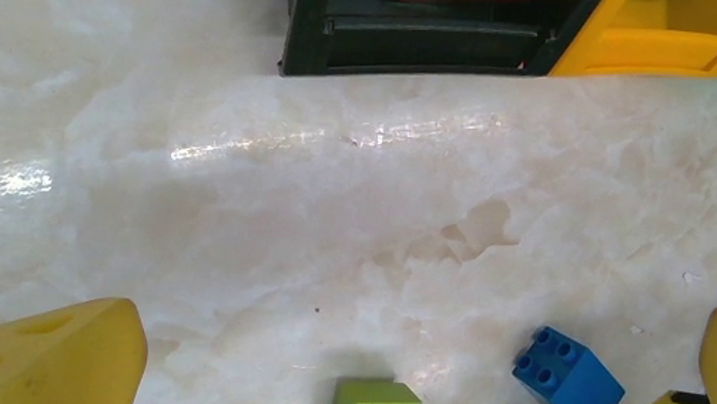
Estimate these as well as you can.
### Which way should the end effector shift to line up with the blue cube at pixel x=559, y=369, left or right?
Right

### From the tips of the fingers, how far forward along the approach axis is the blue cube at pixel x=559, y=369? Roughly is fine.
12 cm

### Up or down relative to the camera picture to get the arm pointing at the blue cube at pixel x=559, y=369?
Down

